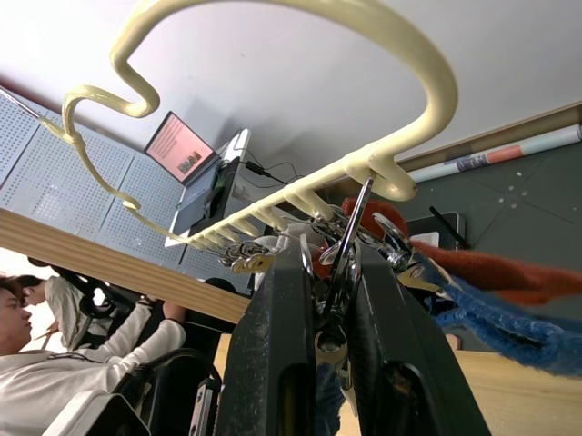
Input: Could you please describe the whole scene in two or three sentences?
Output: The camera looks past two dark gripper fingers at a cream-coloured rail with shiny metal clips, with red and blue fabric nearby. Behind it are an open laptop, a pale wall and a grey floor. Two people are partly visible at the lower left.
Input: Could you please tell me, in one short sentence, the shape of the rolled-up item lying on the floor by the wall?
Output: It is a long, thin cylinder.
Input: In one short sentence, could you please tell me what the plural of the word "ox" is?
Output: The plural of "ox" is "oxen".
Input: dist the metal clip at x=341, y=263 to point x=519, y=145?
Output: Just about 116.6 cm.
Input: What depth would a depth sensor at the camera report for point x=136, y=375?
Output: That's 18.8 cm.
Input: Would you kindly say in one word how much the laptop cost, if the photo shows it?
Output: Unknown
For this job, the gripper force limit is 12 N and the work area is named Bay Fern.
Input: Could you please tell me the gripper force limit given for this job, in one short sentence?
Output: The gripper force limit is 12 N.
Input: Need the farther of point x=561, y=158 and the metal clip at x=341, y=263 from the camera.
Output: Point x=561, y=158 is further.
